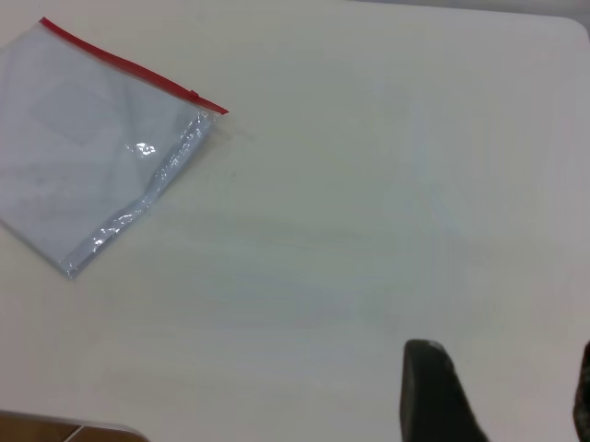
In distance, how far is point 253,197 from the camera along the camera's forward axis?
57.6 cm

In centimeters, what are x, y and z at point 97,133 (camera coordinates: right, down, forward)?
(-21.4, -10.3, 62.7)

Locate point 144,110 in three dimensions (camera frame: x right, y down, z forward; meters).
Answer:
(-0.166, -0.132, 0.644)

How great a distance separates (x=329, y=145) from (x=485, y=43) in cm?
25.4

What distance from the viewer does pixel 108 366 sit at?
0.48 metres

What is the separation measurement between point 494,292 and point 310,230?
18.0 centimetres

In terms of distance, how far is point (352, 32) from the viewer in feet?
2.33

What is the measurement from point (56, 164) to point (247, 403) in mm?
333

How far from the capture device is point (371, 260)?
0.54 meters

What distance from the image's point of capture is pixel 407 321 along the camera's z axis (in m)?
0.50

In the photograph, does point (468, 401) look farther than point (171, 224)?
No

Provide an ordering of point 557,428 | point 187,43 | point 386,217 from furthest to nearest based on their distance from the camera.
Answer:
point 187,43 > point 386,217 > point 557,428

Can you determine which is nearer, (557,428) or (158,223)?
(557,428)

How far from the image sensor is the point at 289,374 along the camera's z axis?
0.48 m

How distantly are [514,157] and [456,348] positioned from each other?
0.755 ft

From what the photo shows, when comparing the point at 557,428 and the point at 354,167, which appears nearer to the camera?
the point at 557,428

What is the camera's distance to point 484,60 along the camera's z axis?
680 mm

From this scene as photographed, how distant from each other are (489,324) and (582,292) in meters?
0.10

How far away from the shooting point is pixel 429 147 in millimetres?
608

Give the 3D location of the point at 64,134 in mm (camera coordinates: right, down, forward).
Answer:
(-250, -101, 627)

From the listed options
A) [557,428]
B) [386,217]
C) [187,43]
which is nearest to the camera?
[557,428]

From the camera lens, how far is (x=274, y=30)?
716mm

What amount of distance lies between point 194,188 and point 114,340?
17.4 cm
